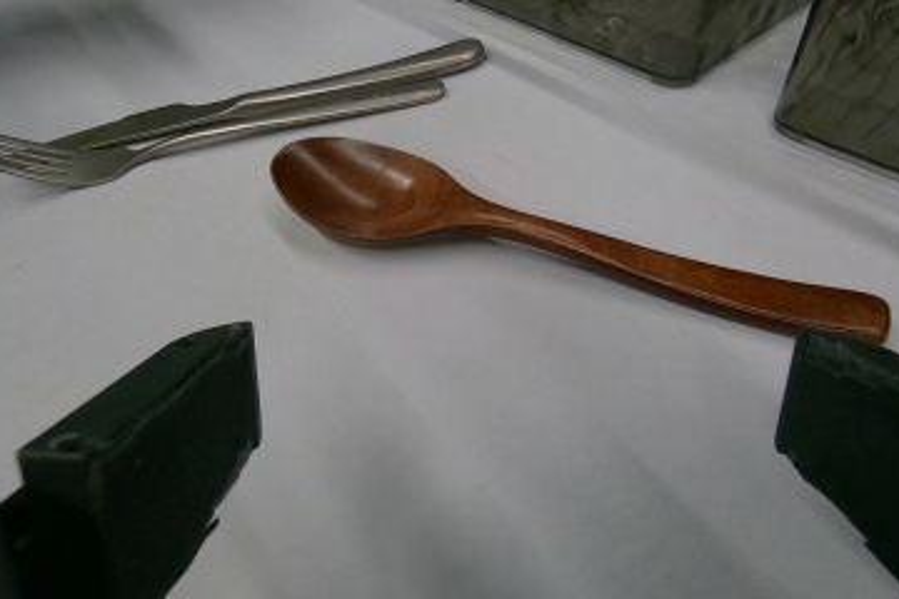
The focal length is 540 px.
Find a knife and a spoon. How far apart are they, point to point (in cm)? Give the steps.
Knife: pixel (455, 56), depth ≈ 23.1 cm
Spoon: pixel (363, 190), depth ≈ 17.1 cm
Difference in the image plane ≈ 7.6 cm
Depth difference = 23.1 − 17.1 = 6.0 cm
Total distance = √(difference in the image plane² + depth difference²) = √(7.6² + 6.0²) = 9.7 cm
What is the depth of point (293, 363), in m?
0.15
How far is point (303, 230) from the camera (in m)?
0.18
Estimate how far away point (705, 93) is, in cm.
20.0
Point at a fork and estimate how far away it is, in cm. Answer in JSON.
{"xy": [26, 158], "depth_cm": 22.1}
